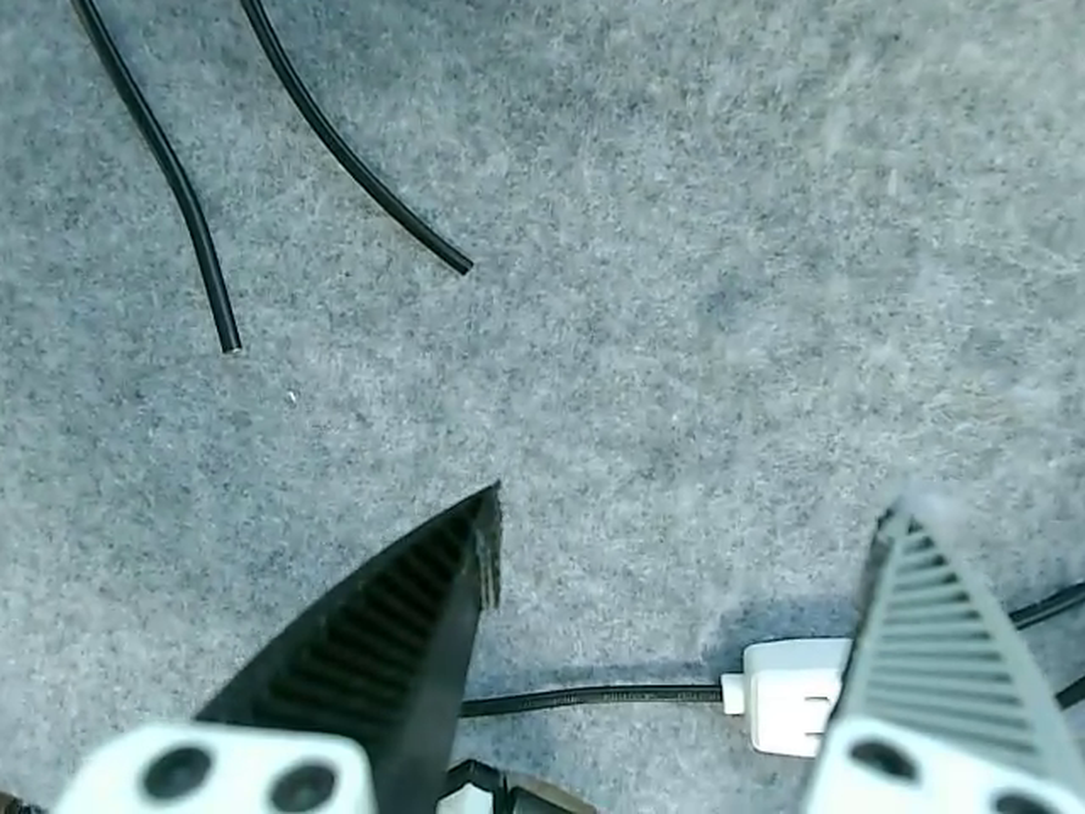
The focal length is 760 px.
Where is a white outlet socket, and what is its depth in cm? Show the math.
Location: (787, 691)
Edges: (785, 640), (785, 755)
Span in the image = 755 - 640 = 115 px
Actual span ~ 3.4 cm
Depth = focal length * actual span / span in the image = 760 * 3.4 / 115 = 22.5 cm
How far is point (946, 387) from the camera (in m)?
0.226
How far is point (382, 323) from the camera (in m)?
0.266
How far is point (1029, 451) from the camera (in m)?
0.222
